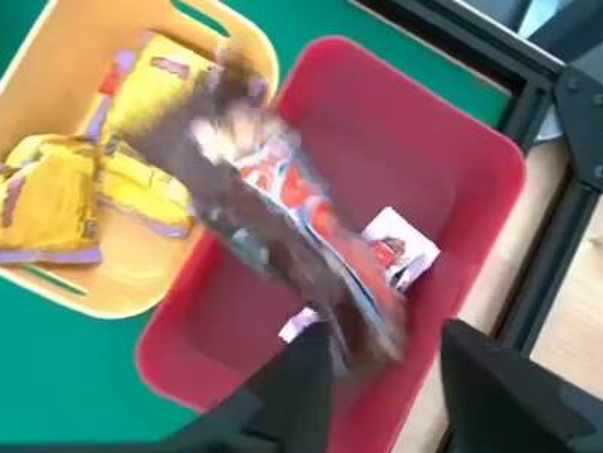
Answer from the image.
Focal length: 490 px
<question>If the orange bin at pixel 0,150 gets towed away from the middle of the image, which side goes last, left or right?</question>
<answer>Right.</answer>
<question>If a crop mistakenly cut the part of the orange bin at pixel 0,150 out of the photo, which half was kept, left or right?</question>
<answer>Right.</answer>
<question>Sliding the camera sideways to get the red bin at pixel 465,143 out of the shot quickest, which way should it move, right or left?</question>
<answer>Left.</answer>
